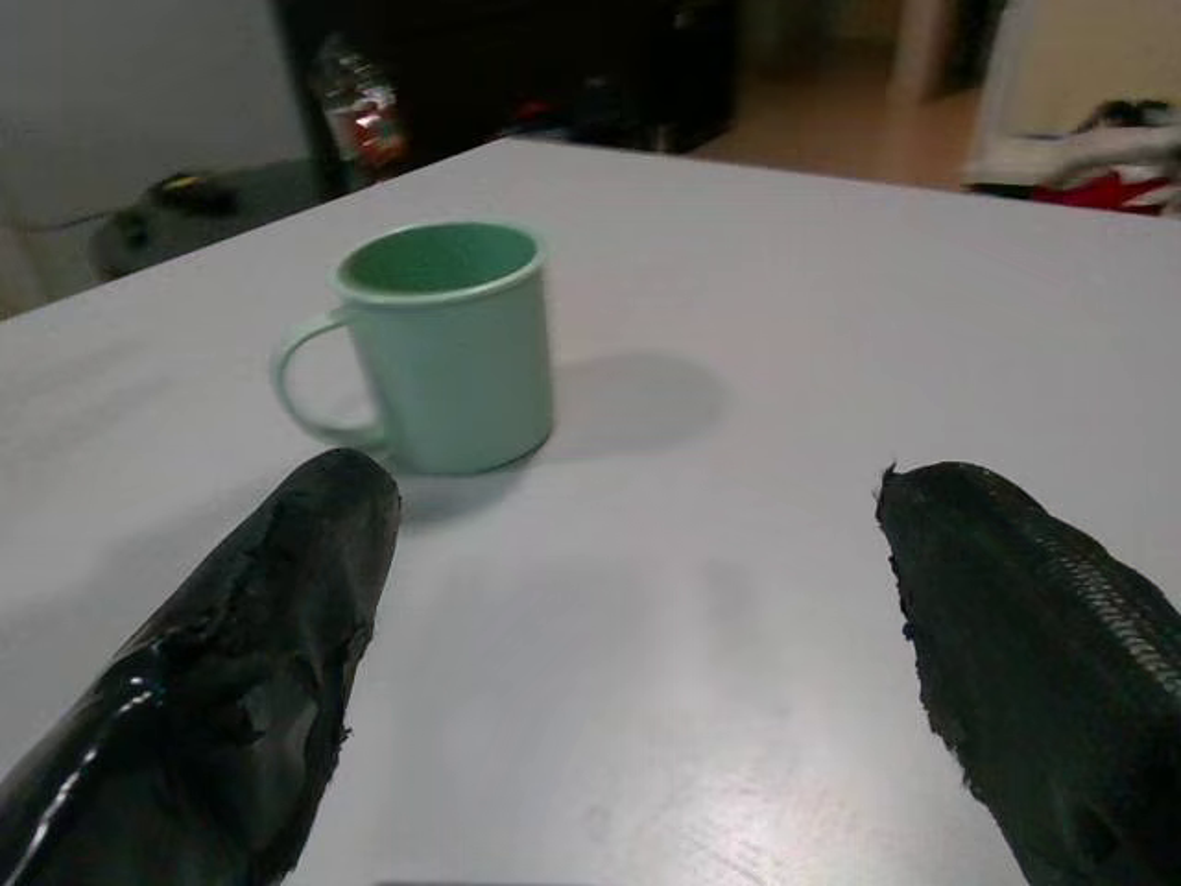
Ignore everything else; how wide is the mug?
10 centimeters

